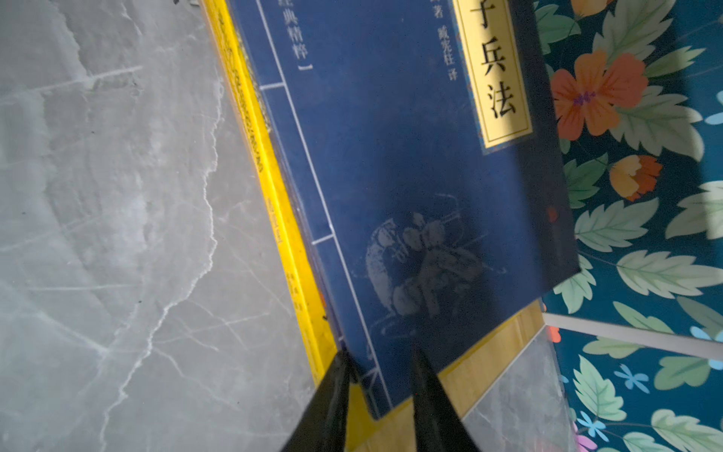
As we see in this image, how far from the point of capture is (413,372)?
0.280ft

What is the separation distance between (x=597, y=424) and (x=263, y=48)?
1.655 ft

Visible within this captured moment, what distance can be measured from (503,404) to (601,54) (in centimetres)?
32.2

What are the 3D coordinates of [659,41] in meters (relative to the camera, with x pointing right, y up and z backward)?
(0.223, 0.131, -0.200)

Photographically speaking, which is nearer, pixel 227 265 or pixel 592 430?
pixel 227 265

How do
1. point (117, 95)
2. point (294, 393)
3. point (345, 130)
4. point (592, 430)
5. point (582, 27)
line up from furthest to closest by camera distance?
point (592, 430), point (582, 27), point (294, 393), point (117, 95), point (345, 130)

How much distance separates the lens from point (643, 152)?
0.739 feet

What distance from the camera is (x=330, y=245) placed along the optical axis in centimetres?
9.0

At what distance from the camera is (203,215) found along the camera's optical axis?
0.137 metres

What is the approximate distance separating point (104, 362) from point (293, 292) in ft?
0.307

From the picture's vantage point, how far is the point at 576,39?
23.8cm

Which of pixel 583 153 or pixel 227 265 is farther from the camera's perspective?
pixel 583 153

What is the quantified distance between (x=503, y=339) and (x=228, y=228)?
0.688ft

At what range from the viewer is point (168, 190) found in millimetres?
130

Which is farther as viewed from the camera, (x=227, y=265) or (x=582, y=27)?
(x=582, y=27)

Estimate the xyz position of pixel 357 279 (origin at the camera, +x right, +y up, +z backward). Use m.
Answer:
(-0.007, -0.021, -0.093)

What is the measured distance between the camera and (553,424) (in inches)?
11.63

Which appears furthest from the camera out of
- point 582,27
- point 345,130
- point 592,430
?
point 592,430

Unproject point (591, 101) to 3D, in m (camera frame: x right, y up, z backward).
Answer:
(0.203, 0.104, -0.243)

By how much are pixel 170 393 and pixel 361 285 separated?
0.116 meters

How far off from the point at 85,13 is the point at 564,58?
349 mm

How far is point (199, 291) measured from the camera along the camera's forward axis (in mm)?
134

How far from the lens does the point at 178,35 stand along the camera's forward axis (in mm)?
138
